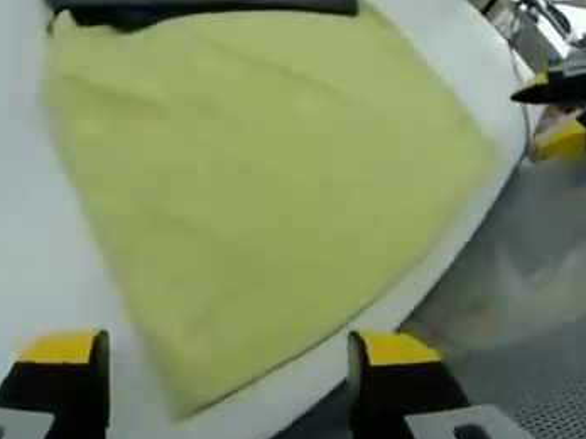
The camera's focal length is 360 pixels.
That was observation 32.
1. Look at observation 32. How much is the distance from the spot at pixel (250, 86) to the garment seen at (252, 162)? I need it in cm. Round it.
6
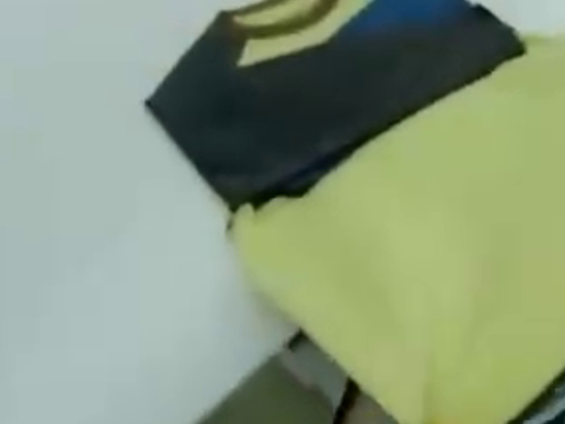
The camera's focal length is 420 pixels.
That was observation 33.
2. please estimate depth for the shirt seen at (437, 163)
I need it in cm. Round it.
24
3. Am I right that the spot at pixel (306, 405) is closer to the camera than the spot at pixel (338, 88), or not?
yes
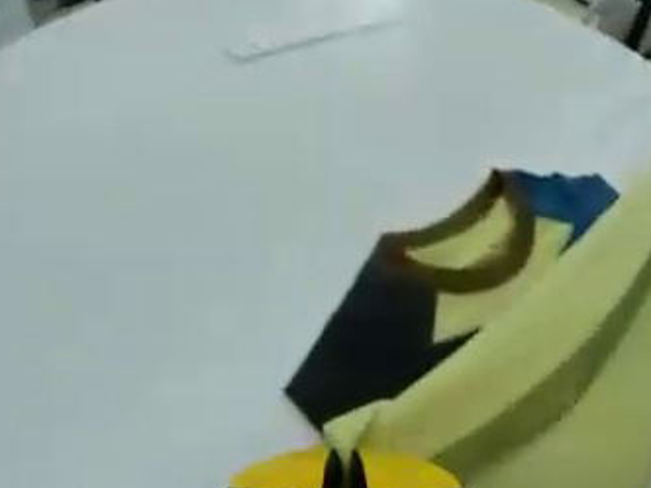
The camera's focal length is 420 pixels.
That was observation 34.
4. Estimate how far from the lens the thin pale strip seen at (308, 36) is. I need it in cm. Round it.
50
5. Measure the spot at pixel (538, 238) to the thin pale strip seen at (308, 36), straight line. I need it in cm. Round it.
39
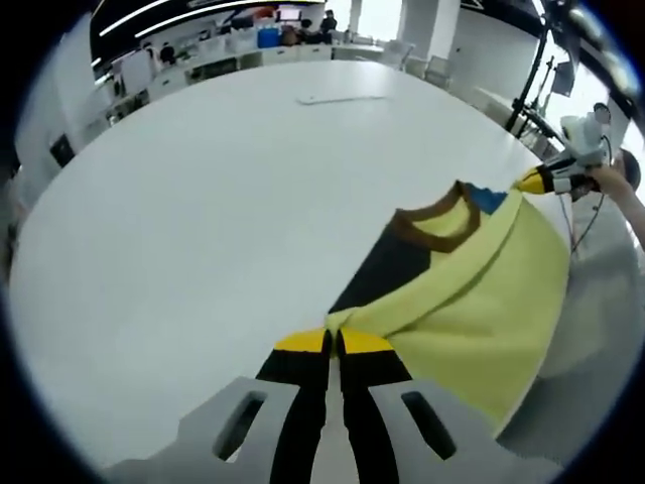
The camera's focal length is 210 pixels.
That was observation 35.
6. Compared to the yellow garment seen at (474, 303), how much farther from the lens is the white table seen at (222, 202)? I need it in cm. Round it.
6
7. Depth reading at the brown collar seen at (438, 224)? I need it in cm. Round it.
21
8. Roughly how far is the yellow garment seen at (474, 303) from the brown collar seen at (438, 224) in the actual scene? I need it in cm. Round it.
10
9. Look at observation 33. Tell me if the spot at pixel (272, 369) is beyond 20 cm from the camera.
yes
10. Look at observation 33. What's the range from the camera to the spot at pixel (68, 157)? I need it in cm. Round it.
35
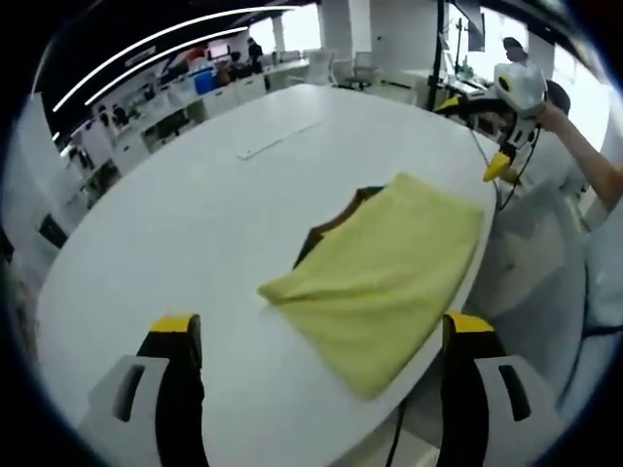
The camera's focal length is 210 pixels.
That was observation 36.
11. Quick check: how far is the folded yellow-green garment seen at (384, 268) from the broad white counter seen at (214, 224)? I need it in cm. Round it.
31
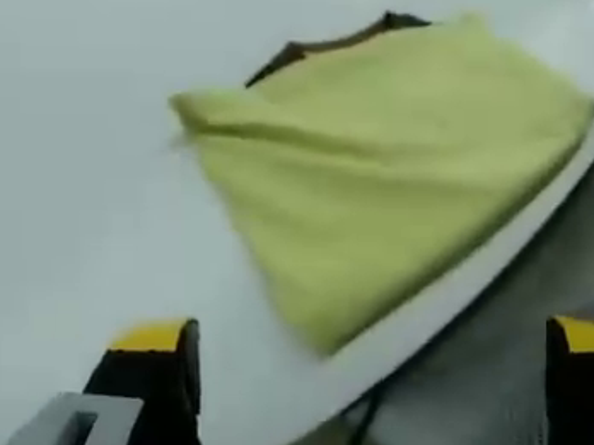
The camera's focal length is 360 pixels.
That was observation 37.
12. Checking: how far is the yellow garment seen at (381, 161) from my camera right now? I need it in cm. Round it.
25
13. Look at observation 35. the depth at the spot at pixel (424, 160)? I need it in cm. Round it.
28
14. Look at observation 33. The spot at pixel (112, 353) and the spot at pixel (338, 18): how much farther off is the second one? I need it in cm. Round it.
10
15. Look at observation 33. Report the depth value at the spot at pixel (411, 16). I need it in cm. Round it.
38
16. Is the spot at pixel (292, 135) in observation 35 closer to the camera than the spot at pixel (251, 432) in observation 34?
no
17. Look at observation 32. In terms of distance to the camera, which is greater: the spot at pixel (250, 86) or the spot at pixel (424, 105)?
spot at pixel (424, 105)
